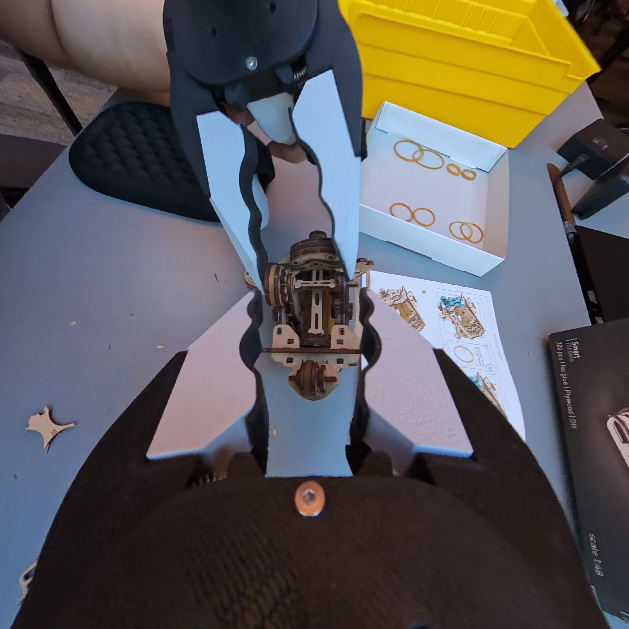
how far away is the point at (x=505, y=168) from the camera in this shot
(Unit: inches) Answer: About 12.7 inches
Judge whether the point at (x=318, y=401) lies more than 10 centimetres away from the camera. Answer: Yes
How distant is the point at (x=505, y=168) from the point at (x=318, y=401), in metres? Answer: About 0.356 metres
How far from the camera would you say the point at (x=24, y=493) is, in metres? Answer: About 0.162 metres
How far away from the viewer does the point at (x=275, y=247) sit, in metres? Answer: About 0.262 metres
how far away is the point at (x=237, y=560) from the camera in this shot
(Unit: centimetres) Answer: About 4.3 centimetres
